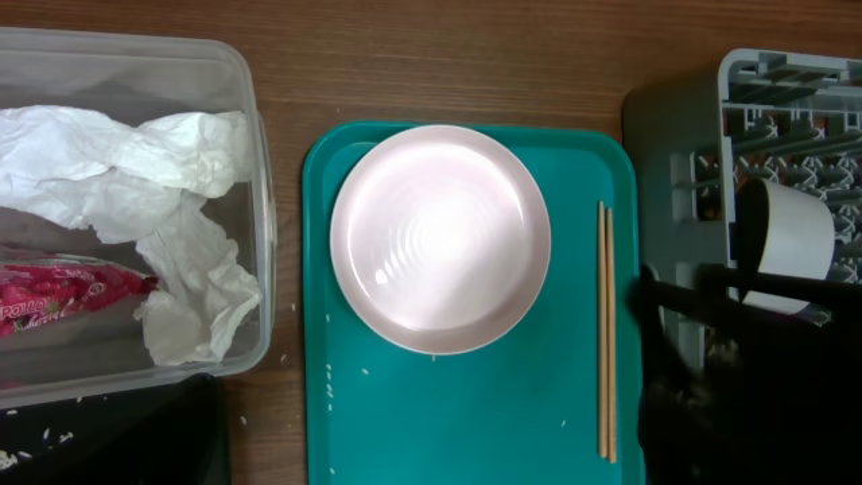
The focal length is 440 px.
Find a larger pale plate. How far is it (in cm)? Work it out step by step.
Pixel: (441, 231)
Edges: (440, 125), (440, 353)
Apparent size = 353 - 125 = 228 px
True size: about 18.9 cm
Depth = focal length * true size / apparent size = 440 * 18.9 / 228 = 36.5 cm
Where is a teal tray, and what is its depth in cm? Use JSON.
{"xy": [480, 416], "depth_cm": 38.3}
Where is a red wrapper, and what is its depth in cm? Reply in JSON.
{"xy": [55, 284], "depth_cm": 24.2}
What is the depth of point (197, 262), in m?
0.274
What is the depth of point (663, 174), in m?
0.391
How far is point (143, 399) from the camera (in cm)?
31.6
